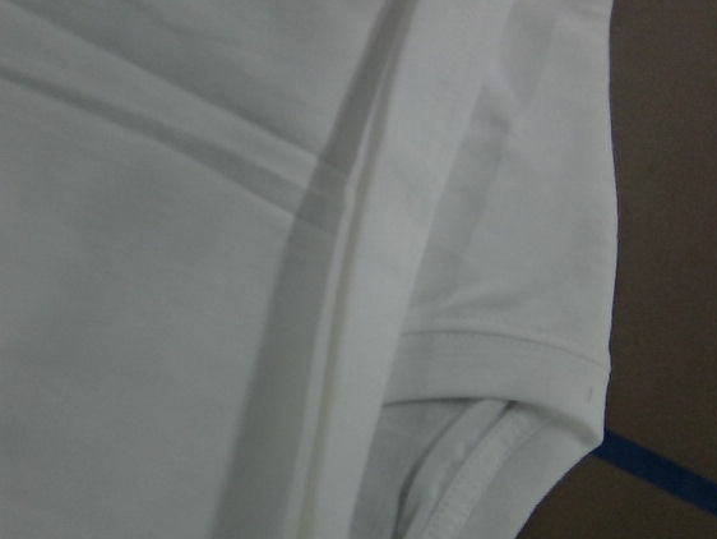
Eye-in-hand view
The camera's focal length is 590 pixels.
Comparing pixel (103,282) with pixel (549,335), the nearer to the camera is pixel (103,282).
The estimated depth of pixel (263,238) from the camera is 7.0 inches.
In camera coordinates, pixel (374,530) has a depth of 6.6 inches.
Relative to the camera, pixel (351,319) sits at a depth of 7.0 inches.
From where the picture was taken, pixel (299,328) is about 6.9 inches away.
